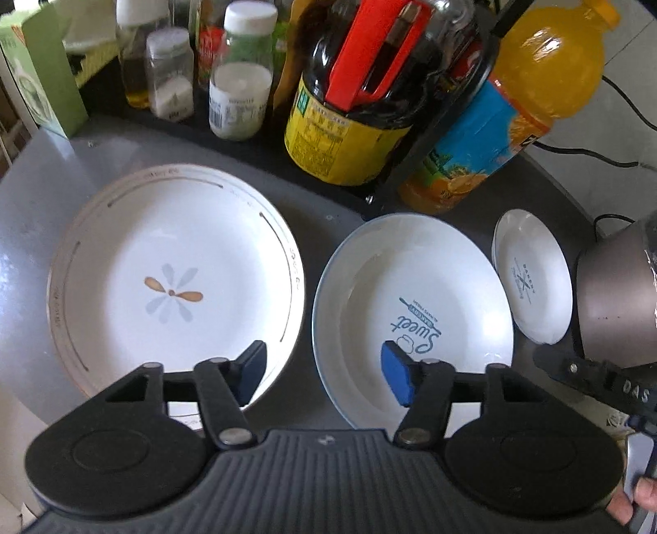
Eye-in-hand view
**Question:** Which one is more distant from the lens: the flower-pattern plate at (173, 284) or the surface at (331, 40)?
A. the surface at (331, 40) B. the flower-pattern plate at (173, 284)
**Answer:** B. the flower-pattern plate at (173, 284)

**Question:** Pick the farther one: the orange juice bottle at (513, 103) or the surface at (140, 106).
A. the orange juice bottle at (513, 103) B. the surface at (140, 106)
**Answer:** B. the surface at (140, 106)

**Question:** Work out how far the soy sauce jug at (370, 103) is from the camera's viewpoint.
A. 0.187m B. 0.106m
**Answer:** A. 0.187m

